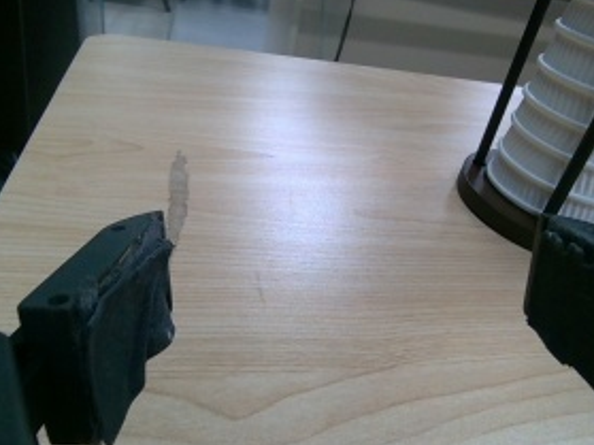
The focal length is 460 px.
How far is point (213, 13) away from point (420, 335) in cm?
326.5

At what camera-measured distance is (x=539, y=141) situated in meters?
0.23

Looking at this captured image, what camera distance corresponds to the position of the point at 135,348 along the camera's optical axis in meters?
0.08

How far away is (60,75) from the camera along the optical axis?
1228 millimetres

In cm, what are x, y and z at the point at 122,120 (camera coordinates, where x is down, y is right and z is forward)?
(-6.0, -10.3, 27.4)

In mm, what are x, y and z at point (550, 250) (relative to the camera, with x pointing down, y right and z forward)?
(6, 51, 91)

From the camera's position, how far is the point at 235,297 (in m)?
0.18

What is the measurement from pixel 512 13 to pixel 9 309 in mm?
1767

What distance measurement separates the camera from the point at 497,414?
0.15m

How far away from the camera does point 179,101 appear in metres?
0.31

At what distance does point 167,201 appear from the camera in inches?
8.57

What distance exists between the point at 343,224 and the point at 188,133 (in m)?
0.11

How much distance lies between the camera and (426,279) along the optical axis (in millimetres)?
204

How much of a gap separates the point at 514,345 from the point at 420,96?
0.28 m

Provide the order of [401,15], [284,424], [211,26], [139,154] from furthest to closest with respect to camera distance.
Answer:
[211,26] > [401,15] > [139,154] > [284,424]

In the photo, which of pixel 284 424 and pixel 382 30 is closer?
pixel 284 424

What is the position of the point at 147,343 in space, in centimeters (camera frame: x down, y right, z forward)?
(2.3, -2.8, 8.7)

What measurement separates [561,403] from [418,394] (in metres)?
0.05

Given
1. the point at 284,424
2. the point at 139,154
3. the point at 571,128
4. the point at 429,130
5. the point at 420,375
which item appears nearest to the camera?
the point at 284,424

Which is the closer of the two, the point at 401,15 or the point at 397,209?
the point at 397,209

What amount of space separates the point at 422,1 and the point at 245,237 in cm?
150.8

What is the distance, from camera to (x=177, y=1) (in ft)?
10.34
